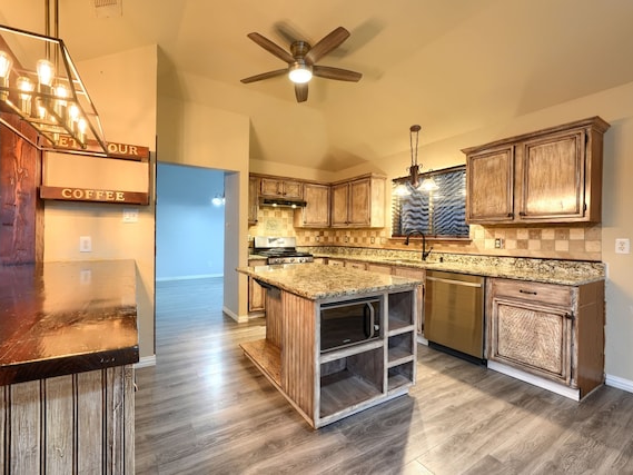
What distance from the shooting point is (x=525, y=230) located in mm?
3131

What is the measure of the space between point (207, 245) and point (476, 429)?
7.29 meters

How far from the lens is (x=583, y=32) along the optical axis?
234 cm

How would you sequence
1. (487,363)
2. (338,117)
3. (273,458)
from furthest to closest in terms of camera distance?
(338,117), (487,363), (273,458)

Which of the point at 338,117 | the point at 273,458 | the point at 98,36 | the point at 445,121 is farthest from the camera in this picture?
the point at 338,117

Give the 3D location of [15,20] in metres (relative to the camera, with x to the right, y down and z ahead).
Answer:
(-2.12, -1.52, 1.91)

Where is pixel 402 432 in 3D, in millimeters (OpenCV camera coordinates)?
(550, 1266, 1897)

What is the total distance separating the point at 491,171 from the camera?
10.1ft

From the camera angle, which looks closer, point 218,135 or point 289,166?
point 218,135

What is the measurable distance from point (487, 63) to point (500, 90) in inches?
13.3

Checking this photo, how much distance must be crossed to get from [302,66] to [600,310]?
3.32m

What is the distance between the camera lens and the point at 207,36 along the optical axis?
8.98ft

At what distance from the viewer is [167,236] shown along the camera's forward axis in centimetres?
717

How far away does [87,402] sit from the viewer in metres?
0.71

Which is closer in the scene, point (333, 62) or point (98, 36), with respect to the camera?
point (98, 36)

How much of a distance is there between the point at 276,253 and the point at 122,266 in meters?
2.75

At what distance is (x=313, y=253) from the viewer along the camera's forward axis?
561 centimetres

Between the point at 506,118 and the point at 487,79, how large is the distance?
1.75 ft

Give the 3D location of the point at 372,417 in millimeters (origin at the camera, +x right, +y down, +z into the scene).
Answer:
(383, 1263, 2034)

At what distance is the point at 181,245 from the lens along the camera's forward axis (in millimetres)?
7423

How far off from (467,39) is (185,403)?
3916 millimetres

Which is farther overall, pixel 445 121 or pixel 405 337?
pixel 445 121

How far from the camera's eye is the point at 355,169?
5.33 m
